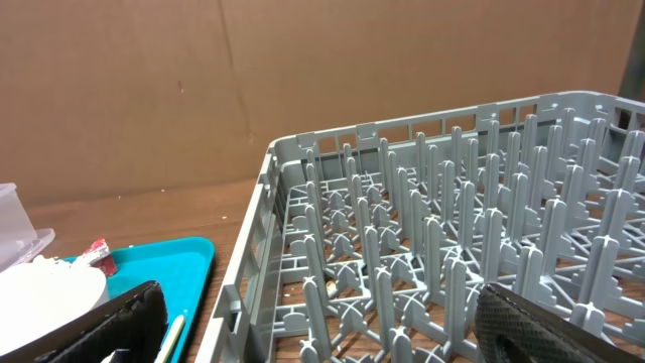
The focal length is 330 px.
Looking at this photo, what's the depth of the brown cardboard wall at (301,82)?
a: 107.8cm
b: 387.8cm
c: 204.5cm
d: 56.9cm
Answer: d
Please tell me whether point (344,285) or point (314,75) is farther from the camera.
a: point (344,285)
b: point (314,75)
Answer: b
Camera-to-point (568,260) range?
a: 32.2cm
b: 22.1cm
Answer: a
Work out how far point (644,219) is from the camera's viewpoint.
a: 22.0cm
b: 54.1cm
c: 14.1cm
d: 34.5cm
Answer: d
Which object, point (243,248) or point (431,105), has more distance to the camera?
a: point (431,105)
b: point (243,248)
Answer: a
